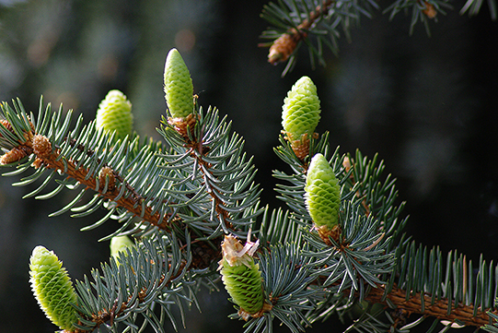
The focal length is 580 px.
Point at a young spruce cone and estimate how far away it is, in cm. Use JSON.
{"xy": [52, 289], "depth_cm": 24.2}
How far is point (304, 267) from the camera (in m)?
0.26
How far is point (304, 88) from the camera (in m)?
0.25
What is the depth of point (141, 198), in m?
0.27
